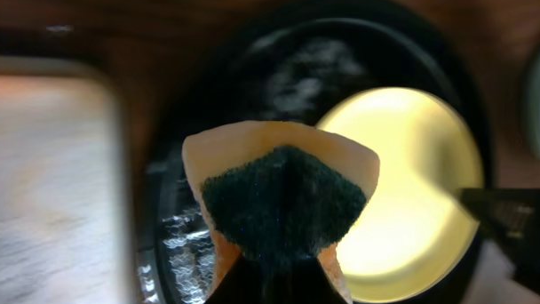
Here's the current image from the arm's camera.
<question>So how far away from us is point x=139, y=84 in this picture in cm? Tell me briefly.</question>
<answer>In this image, the depth of point x=139, y=84 is roughly 19.1 centimeters.</answer>
<question>Depth of point x=91, y=62 from the viewer in cm? Tell me briefly.</question>
<answer>In this image, the depth of point x=91, y=62 is roughly 18.0 centimeters.</answer>
<question>What distance is there between point x=18, y=218 and point x=45, y=2 in cm? Tell me briefly.</question>
<answer>The real-world distance between point x=18, y=218 and point x=45, y=2 is approximately 12.8 centimeters.</answer>
<question>What distance separates point x=89, y=4 from point x=91, y=62 in cm? Tell me briefly.</question>
<answer>As the crow flies, point x=89, y=4 to point x=91, y=62 is 3.5 centimeters.</answer>
<question>What's the distance from my viewpoint to point x=18, y=218 in cm? Tell me briefly.</question>
<answer>Point x=18, y=218 has a depth from the camera of 17.2 centimeters.</answer>
<question>What distance separates point x=183, y=256 from the camera in cm? Tell me briefly.</question>
<answer>Point x=183, y=256 appears at a camera distance of 20.3 centimeters.</answer>
<question>Can you tell how far point x=303, y=31 is from the camera in cm? Tell me briefly.</question>
<answer>The estimated depth of point x=303, y=31 from the camera is 22.0 centimeters.</answer>
<question>How far are point x=303, y=31 and point x=183, y=256 from each other in cm? Tell me briefly.</question>
<answer>Point x=303, y=31 and point x=183, y=256 are 18.8 centimeters apart.</answer>
